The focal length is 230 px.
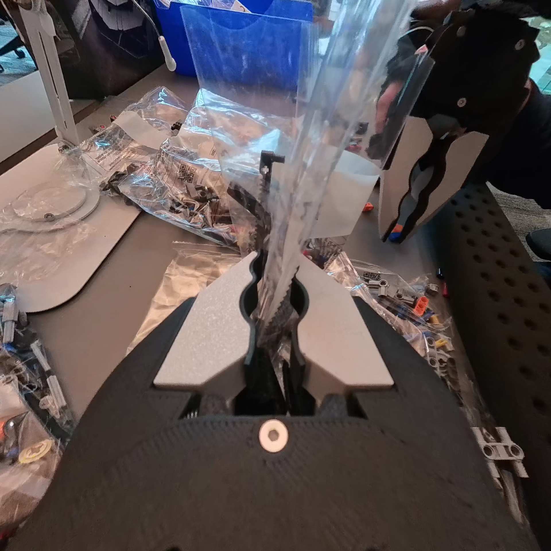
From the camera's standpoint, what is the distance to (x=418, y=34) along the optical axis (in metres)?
0.216

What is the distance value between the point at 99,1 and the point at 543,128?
0.619 metres

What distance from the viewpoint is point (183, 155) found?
0.242 m

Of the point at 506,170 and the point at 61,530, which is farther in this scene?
the point at 506,170

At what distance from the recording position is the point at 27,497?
116 millimetres

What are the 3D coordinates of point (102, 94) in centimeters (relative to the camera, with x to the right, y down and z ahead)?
(-29.0, -30.2, 38.6)

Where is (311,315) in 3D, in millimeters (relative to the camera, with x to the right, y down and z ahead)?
(13, 15, 85)

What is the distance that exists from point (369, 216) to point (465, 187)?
0.457 ft

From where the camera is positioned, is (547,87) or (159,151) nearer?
(159,151)

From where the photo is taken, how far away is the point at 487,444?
0.456ft

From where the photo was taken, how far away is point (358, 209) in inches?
4.96

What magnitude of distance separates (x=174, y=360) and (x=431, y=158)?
0.265m

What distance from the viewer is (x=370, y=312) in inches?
3.39

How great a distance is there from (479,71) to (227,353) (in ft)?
0.826

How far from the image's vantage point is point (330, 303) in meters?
0.091

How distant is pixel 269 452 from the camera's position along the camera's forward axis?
4.8 centimetres

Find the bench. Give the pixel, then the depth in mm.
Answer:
(98,325), 182 mm

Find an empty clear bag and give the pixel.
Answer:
(313, 184)

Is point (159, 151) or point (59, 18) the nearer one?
point (159, 151)
